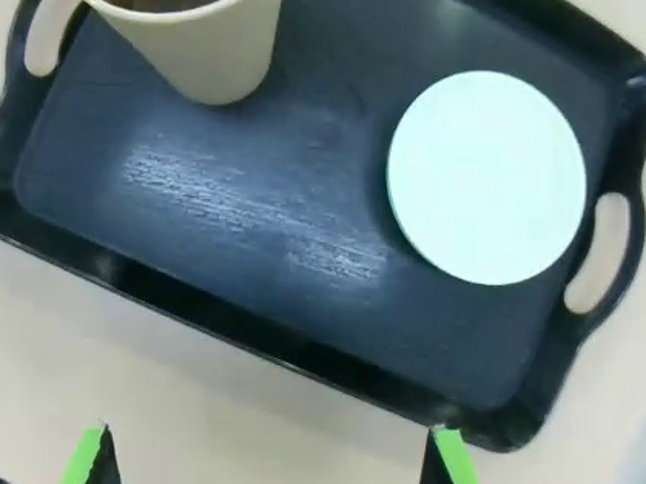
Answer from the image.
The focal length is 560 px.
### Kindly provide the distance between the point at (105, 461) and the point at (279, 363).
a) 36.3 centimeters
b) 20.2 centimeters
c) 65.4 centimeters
b) 20.2 centimeters

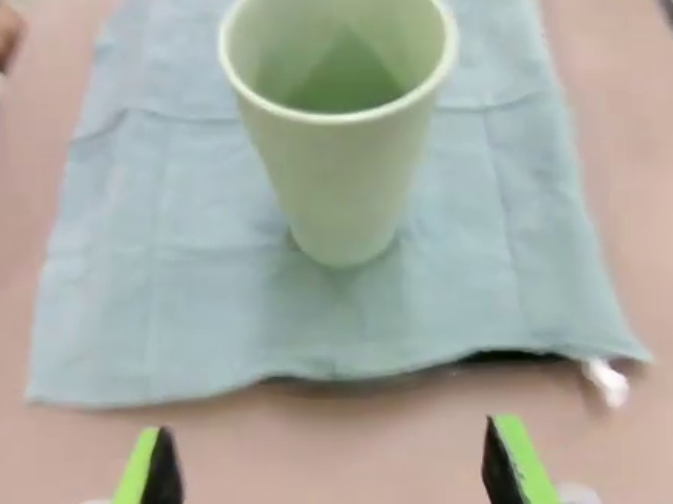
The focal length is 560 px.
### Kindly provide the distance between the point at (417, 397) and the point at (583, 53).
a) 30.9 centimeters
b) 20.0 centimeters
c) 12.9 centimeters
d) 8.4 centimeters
a) 30.9 centimeters

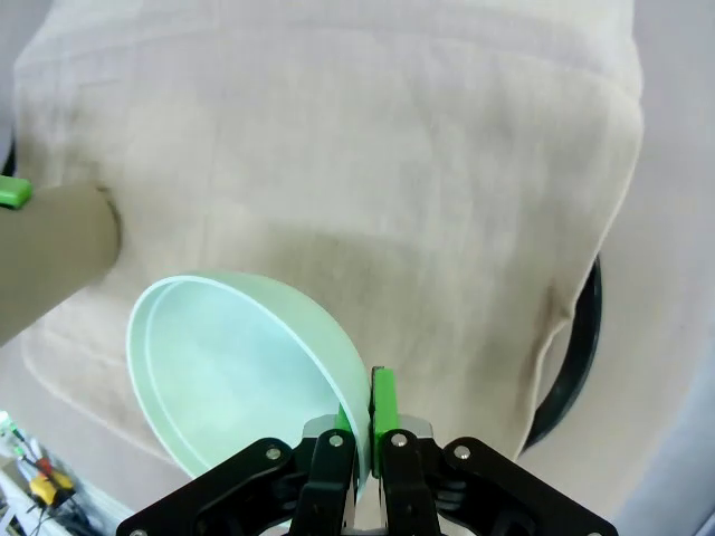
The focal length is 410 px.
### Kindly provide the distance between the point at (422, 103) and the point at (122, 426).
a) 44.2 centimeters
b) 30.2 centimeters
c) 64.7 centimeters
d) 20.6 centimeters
b) 30.2 centimeters

